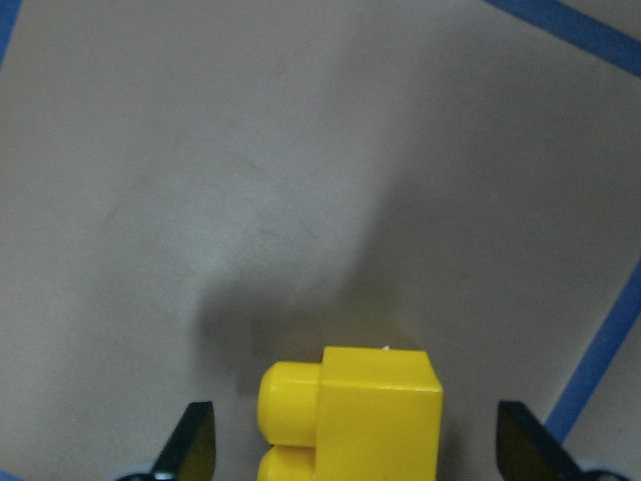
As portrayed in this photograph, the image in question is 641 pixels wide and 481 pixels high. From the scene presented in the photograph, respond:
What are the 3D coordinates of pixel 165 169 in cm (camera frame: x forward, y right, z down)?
(17.1, -5.8, -2.7)

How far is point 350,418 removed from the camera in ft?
0.483

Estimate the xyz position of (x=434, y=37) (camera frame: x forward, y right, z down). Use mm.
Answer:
(162, 39, -71)

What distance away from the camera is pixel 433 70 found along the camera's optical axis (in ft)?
0.537

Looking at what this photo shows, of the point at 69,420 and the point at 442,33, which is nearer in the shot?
the point at 442,33

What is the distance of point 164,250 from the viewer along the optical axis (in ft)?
0.575

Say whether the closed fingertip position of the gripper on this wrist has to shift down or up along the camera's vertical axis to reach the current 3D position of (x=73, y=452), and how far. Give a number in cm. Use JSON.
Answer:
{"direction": "down", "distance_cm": 2.8}

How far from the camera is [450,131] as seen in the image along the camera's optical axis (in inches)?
6.55

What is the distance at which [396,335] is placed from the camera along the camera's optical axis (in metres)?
0.177

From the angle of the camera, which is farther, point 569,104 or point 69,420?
point 69,420

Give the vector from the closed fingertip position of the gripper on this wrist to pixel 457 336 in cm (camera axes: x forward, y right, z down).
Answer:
(1.6, 3.9, -2.2)

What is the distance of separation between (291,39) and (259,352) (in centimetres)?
11.6

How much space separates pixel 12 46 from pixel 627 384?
261mm

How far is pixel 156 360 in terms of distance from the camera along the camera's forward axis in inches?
7.14

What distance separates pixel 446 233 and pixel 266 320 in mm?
75

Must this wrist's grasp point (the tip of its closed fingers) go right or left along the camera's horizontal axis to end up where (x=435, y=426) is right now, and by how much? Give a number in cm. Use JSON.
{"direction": "right", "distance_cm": 2.3}

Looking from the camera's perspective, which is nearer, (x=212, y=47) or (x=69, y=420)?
(x=212, y=47)

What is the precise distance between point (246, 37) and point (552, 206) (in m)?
0.125

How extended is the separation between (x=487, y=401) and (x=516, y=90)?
0.382 ft

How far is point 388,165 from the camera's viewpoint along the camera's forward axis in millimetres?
169

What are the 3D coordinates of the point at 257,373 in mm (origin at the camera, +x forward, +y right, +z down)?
(181, -25, 51)

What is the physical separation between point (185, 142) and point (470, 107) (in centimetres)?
10.3

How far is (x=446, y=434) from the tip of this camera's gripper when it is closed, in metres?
0.046

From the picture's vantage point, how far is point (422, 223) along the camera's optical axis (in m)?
0.171

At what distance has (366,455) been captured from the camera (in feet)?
0.488
